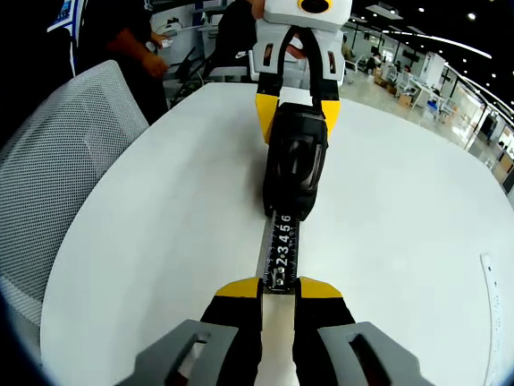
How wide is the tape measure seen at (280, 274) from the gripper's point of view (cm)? About 2.2 cm
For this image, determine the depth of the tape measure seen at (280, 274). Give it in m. About 0.122 m
